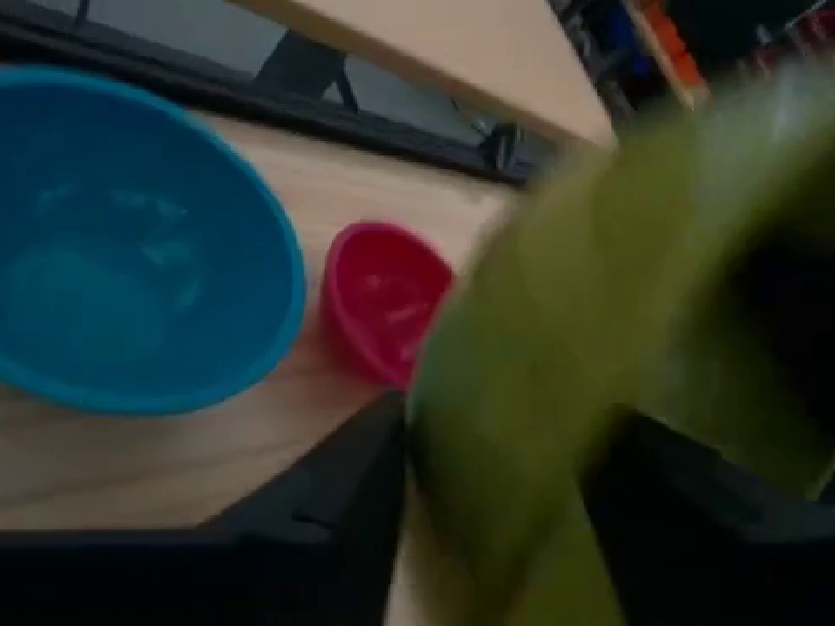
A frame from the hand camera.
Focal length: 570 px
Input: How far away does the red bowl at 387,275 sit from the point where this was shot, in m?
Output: About 0.366 m from the camera.
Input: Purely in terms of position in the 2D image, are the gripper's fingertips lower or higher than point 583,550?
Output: The gripper's fingertips are higher in the 2D image.
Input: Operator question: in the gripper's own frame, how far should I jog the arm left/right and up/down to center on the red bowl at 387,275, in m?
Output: It's 0.050 m left and 0.043 m down in the gripper's frame.
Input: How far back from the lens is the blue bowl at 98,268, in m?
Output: Maybe 0.260 m.
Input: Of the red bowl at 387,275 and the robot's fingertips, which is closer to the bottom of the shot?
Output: The robot's fingertips are closer to the bottom edge than the red bowl at 387,275.
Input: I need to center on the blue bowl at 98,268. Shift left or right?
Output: The answer is left.
